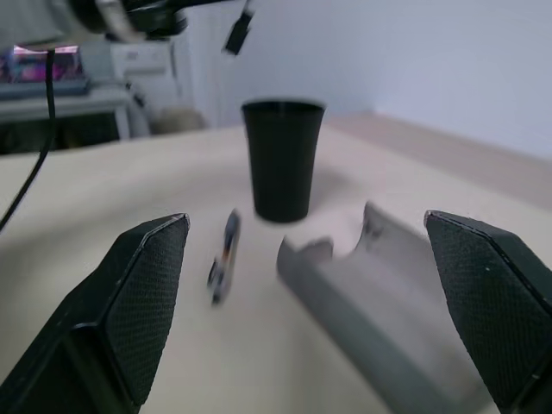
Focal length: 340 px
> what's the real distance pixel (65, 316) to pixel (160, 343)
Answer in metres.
Pixel (160, 343) lies at a distance from pixel (65, 316) of about 0.027 meters.
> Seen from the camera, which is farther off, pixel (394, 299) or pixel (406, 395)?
Given pixel (394, 299) and pixel (406, 395), the farther one from the lens is pixel (394, 299).
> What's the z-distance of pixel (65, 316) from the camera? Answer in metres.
Pixel (65, 316) is at a depth of 0.056 meters.
